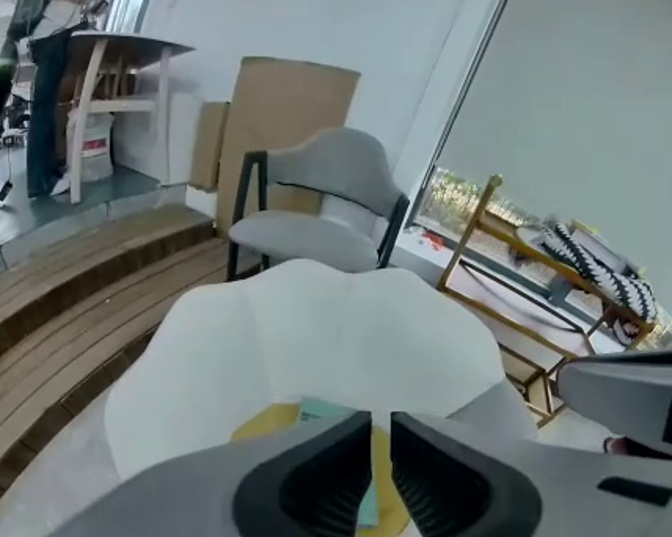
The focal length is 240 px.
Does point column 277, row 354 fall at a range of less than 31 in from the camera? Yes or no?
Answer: Yes
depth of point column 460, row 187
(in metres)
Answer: 1.036
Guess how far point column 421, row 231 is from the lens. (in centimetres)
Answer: 111.2
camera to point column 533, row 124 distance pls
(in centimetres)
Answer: 71.7
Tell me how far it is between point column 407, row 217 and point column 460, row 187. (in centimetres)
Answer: 30.4
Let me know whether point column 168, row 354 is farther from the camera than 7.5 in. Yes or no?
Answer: Yes
